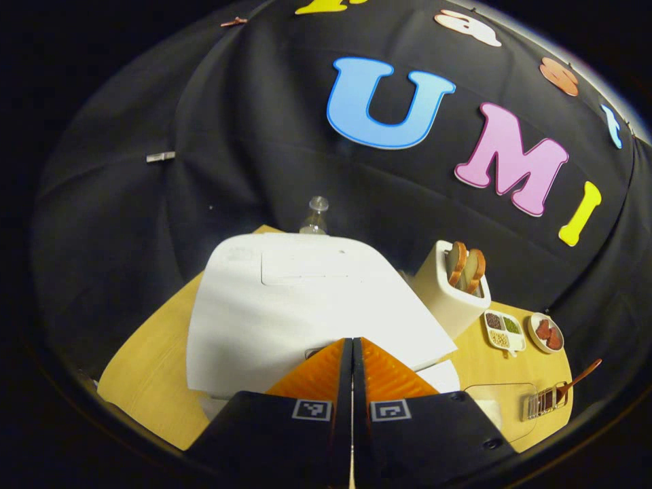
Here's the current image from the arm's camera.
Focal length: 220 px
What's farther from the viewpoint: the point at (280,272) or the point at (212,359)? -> the point at (280,272)
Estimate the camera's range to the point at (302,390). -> 8.2 cm
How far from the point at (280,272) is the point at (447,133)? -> 54.0 cm
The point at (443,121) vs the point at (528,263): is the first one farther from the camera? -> no
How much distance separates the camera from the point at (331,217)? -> 61.5 cm
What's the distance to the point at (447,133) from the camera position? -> 42.3 cm
